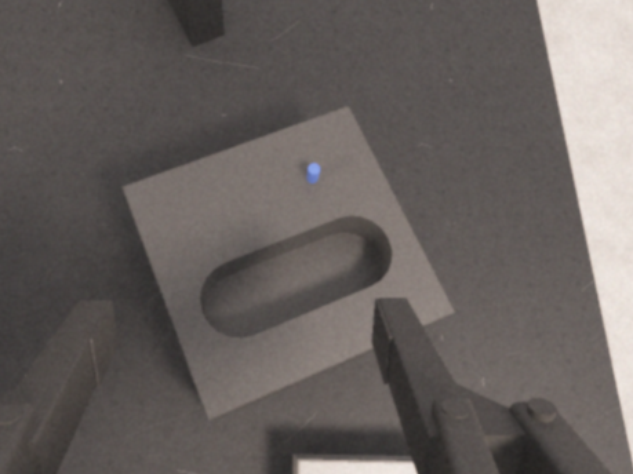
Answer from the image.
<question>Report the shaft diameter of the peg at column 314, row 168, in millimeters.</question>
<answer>5</answer>
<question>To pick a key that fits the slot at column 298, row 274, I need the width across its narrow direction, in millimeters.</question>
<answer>31</answer>
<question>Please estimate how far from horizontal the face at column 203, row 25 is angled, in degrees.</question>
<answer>90</answer>
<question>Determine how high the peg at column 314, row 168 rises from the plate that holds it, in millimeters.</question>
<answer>9</answer>
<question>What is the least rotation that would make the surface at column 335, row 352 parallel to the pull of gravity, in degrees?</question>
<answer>90</answer>
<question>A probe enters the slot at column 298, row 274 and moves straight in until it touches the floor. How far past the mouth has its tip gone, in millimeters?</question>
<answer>22</answer>
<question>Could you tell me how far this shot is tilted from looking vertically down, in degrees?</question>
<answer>19</answer>
